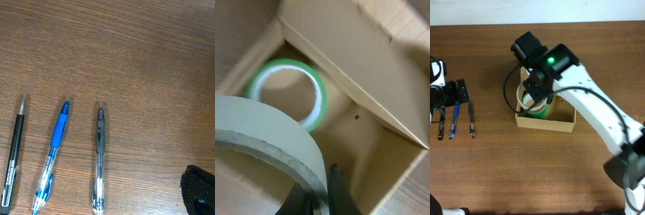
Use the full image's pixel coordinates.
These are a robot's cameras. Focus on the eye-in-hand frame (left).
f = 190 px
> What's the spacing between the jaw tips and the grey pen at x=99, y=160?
14.6 cm.
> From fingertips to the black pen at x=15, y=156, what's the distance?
15.7 cm.
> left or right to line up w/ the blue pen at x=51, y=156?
Left.
